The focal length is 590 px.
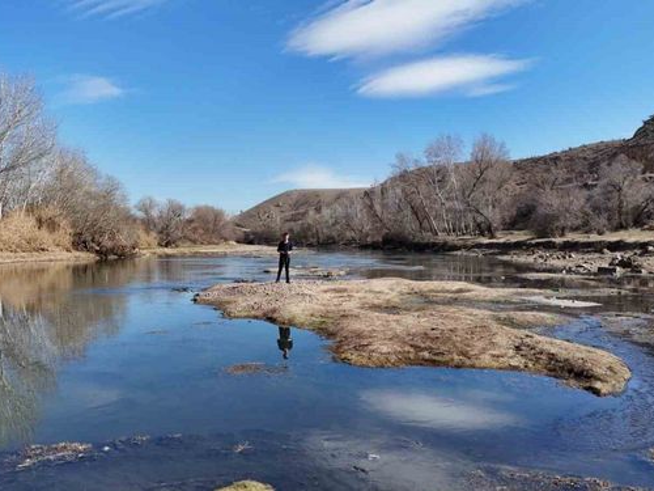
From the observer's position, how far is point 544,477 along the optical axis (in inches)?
294

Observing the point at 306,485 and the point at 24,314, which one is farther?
the point at 24,314

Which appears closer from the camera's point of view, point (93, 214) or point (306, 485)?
point (306, 485)

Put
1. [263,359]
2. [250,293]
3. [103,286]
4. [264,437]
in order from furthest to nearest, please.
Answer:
[103,286] → [250,293] → [263,359] → [264,437]

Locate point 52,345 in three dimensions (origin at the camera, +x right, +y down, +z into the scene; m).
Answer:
(-7.35, 2.67, 15.50)

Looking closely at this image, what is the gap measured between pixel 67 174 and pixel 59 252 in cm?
1055

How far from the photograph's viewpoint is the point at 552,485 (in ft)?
23.7

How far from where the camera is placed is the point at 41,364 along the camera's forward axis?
1327cm

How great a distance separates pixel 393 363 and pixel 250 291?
12782mm

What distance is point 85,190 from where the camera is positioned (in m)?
68.0

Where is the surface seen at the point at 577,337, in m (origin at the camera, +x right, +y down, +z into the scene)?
(7.00, 2.56, 16.67)

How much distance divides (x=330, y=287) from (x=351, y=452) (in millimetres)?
19153

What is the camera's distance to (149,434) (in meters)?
8.80

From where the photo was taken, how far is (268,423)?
9.36m

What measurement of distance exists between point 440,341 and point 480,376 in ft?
8.58

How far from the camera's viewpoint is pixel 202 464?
7.67 meters

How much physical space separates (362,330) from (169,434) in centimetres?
858

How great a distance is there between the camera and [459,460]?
8014mm

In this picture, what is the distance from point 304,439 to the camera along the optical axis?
28.5 ft

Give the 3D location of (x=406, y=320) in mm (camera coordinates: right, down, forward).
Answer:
(2401, 2271, 17966)

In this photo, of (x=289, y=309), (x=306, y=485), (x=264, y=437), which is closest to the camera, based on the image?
(x=306, y=485)

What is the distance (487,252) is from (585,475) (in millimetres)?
61710

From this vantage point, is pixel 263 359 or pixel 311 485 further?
pixel 263 359
